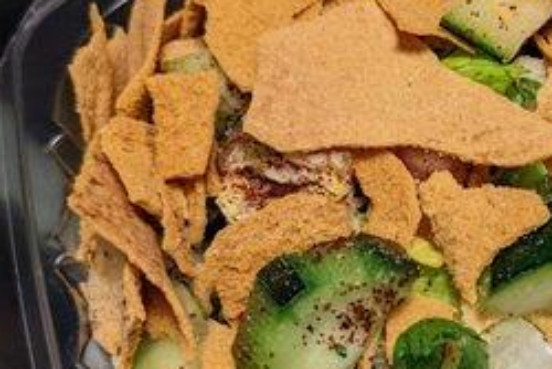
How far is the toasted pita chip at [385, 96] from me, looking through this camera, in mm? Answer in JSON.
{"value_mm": 392}
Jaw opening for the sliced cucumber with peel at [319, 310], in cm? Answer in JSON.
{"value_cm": 2.6}
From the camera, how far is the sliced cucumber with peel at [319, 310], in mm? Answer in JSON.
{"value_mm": 367}
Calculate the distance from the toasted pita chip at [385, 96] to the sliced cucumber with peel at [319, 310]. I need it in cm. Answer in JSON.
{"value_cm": 5.3}
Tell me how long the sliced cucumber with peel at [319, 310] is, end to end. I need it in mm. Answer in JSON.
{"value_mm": 40}
